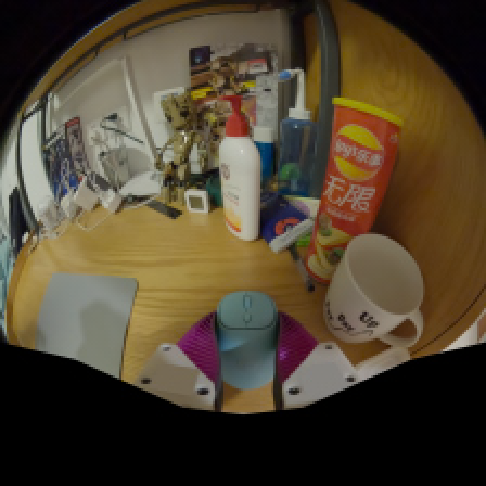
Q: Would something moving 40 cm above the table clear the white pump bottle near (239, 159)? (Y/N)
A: Y
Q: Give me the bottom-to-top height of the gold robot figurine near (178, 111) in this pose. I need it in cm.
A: Roughly 21.2 cm
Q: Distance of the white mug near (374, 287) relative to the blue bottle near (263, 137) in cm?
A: Roughly 33.4 cm
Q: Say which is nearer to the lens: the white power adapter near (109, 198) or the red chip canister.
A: The red chip canister
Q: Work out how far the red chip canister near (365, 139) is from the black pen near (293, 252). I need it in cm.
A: Roughly 18.2 cm
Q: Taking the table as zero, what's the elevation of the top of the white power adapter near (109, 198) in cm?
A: Roughly 4.3 cm
